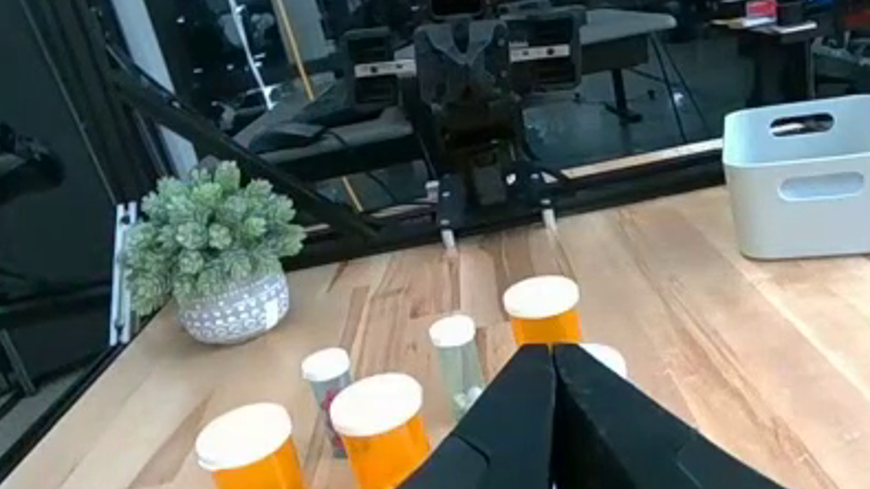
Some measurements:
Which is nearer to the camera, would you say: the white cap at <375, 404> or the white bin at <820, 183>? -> white cap
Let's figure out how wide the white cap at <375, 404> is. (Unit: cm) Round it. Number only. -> 4
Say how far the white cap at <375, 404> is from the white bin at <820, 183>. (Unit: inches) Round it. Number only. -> 14
